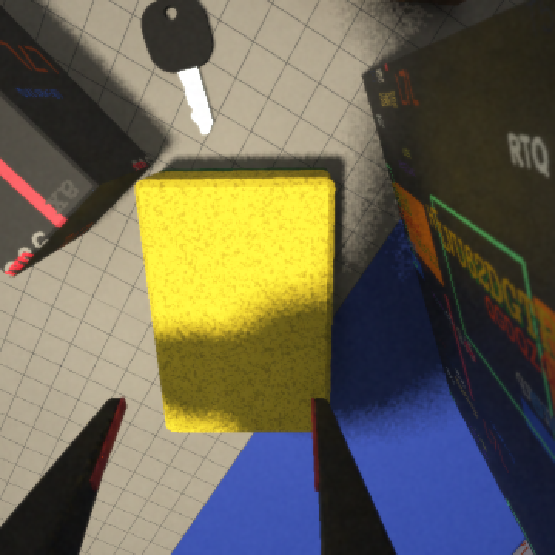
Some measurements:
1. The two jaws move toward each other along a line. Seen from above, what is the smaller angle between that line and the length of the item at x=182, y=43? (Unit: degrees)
77°
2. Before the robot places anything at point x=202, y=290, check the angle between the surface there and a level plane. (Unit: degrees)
0°
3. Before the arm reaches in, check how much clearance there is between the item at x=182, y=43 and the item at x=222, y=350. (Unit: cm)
1.2 cm
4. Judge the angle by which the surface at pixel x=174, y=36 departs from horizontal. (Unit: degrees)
0°
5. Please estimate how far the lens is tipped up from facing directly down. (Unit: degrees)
21°
